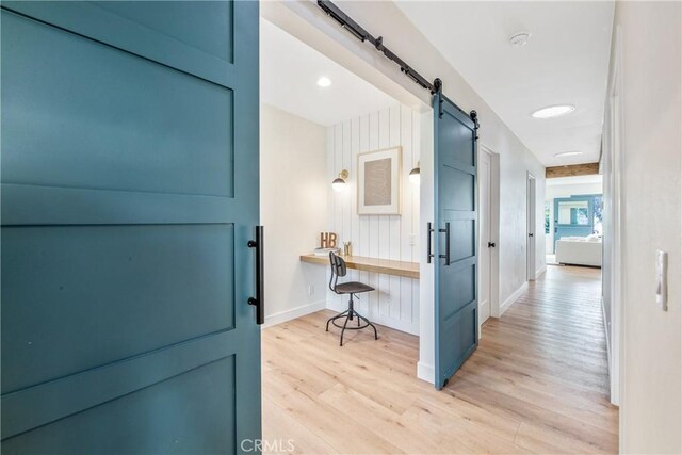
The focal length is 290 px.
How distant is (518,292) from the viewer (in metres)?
4.78

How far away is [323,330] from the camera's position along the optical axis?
3.36 meters

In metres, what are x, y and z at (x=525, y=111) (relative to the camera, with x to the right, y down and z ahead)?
(2.22, -1.40, 3.48)

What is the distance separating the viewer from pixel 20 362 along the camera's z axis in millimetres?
628

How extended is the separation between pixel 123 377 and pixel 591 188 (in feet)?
44.8

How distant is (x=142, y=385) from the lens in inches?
31.6

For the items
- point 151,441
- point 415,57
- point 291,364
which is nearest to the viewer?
point 151,441

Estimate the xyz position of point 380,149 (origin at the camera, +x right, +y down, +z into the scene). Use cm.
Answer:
(50, -97, 361)

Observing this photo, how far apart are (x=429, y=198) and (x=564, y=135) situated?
3794mm

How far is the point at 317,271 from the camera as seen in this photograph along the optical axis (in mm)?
4090

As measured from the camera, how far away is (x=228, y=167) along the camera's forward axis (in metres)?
1.00

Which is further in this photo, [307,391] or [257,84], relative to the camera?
[307,391]

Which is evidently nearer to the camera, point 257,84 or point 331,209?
point 257,84

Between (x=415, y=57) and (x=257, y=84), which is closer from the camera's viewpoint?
(x=257, y=84)

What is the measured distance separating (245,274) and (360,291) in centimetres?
227

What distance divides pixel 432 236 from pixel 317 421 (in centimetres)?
152

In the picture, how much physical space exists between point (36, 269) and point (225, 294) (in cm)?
47

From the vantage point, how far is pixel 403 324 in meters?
3.39

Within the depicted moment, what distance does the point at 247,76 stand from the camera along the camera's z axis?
105 centimetres

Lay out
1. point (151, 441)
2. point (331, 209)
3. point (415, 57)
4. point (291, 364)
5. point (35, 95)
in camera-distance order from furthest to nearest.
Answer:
point (331, 209) > point (291, 364) > point (415, 57) > point (151, 441) > point (35, 95)

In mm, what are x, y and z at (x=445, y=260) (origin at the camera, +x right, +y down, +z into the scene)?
(795, 250, 2189)

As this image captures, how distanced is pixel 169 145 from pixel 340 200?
326 cm

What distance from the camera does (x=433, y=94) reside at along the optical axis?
2.18 metres
